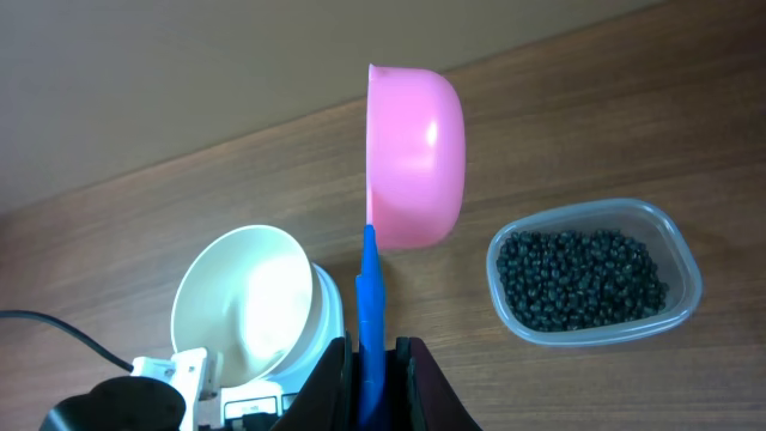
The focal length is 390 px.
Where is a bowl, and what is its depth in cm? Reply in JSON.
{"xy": [631, 216], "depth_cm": 35.2}
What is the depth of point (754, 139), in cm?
40.3
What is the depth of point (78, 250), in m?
0.67
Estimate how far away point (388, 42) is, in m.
0.53
